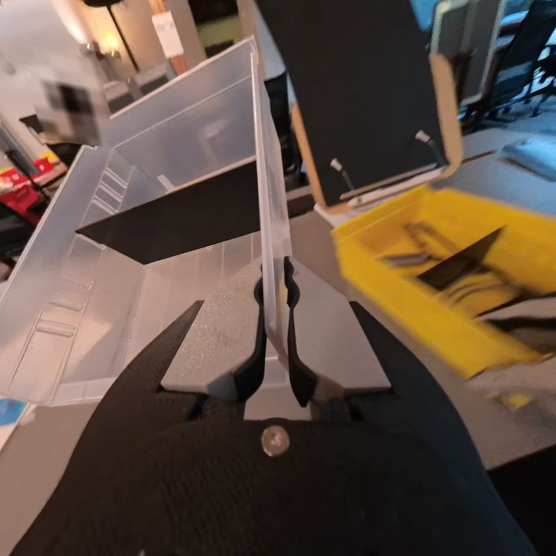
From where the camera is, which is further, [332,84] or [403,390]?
[332,84]

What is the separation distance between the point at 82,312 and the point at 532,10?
3.17m

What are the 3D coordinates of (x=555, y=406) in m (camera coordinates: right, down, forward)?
(0.220, 0.102, 0.185)

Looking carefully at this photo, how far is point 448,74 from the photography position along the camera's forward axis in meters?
0.47

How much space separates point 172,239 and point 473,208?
449mm

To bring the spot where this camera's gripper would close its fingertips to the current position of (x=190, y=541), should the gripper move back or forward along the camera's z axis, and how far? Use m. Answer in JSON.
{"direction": "back", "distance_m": 0.114}

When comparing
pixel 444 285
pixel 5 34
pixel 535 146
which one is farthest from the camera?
pixel 5 34

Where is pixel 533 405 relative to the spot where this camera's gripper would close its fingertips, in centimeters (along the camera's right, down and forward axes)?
(27.6, 15.2, 10.0)

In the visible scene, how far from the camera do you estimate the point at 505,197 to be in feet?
1.71

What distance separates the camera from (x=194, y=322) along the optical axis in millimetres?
84

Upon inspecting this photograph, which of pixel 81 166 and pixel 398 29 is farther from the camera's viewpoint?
pixel 398 29

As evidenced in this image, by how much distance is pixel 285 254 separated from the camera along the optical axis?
158 millimetres

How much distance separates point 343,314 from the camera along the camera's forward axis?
0.289ft

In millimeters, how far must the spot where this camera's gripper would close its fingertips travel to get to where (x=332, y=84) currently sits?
470

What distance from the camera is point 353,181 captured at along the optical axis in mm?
471

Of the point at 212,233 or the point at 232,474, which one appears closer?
the point at 232,474

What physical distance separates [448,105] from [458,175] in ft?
0.72

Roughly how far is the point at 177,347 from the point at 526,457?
0.35 metres

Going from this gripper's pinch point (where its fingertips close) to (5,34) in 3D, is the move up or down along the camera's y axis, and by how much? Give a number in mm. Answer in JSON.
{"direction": "up", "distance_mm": 4407}

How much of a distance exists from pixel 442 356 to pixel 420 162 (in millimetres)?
398

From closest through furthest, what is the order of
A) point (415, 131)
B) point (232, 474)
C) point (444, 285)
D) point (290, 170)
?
point (232, 474) < point (444, 285) < point (415, 131) < point (290, 170)

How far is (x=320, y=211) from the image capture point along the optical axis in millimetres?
640

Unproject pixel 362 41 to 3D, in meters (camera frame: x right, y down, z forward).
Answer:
(0.163, -0.453, 0.447)

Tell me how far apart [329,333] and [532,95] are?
15.018 feet

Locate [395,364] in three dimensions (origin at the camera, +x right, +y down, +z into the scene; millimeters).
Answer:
(35, 26, 70)

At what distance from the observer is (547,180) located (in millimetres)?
534

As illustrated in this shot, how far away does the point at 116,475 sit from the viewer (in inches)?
1.77
